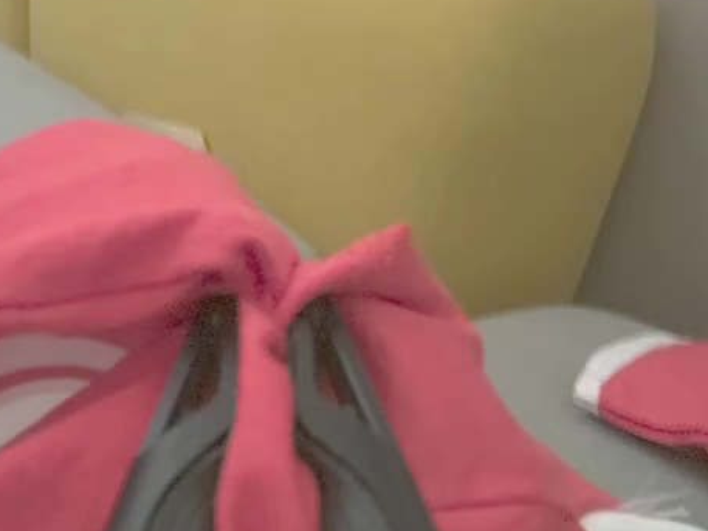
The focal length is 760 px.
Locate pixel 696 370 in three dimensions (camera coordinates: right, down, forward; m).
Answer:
(0.221, 0.068, 0.521)

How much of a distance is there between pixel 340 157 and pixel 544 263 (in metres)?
0.258

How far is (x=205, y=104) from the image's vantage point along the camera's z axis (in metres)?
1.002

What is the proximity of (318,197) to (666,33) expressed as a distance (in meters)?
0.424

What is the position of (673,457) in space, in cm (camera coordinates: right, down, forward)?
(19.8, 12.0, 50.0)

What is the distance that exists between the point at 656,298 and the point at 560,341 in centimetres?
35.0

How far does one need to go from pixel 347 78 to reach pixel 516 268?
10.69 inches

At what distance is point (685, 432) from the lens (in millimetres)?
474

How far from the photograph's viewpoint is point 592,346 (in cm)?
63.5

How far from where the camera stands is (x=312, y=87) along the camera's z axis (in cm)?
83.4

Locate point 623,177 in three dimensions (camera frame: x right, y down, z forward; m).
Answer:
(0.314, -0.105, 0.927)

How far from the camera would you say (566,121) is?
77.4cm

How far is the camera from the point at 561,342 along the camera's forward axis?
0.632 meters

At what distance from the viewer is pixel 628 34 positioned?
79.0cm

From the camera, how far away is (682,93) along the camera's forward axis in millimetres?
865

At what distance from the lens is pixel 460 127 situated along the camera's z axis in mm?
719
